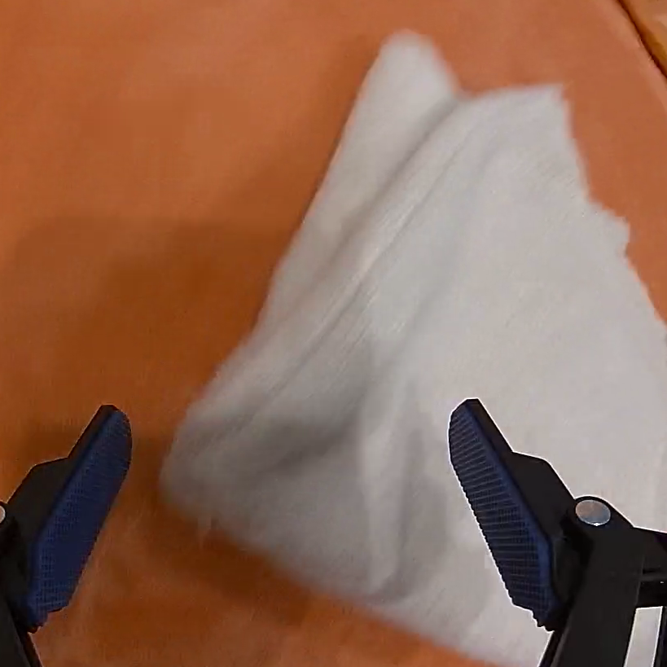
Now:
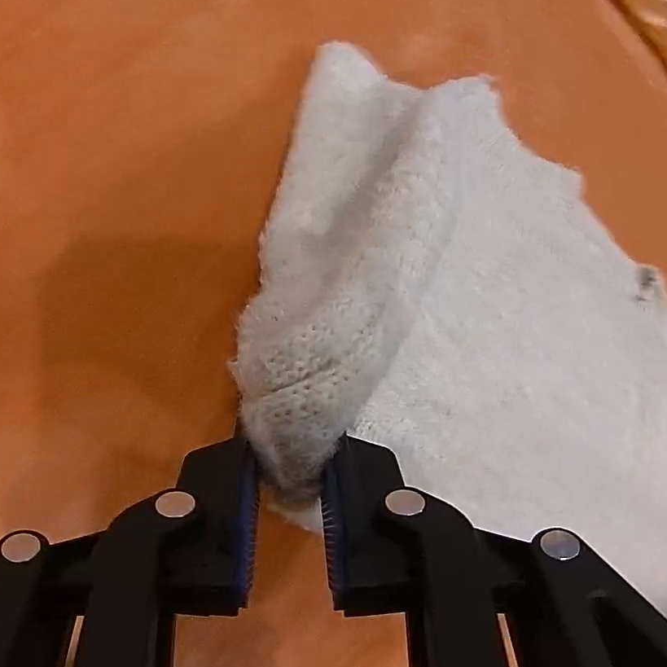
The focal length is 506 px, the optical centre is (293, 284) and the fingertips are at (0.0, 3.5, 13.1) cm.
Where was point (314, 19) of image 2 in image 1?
[355, 31]
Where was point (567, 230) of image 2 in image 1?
[607, 280]
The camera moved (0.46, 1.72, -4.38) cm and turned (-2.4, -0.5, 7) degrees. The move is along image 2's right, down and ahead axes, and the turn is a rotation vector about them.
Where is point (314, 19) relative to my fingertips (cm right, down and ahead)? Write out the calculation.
Same point in image 1: (355, 31)
Lens distortion: too large to triangulate
Estimated depth ≈ 26.2 cm
Right of the camera ≈ 1.2 cm
Down from the camera ≈ -15.3 cm
Offset = (right, down, depth) - fingertips = (1.2, -15.3, 26.2) - (0.0, 3.5, 13.1) = (1.2, -18.8, 13.1) cm
Would closing now pinch that exact spot? no
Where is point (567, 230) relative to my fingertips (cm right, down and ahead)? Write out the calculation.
Same point in image 1: (607, 280)
Lens distortion: too large to triangulate
Estimated depth ≈ 29.8 cm
Right of the camera ≈ 18.1 cm
Down from the camera ≈ -3.6 cm
Offset = (right, down, depth) - fingertips = (18.1, -3.6, 29.8) - (0.0, 3.5, 13.1) = (18.1, -7.1, 16.7) cm
Would closing now pinch that exact spot? no
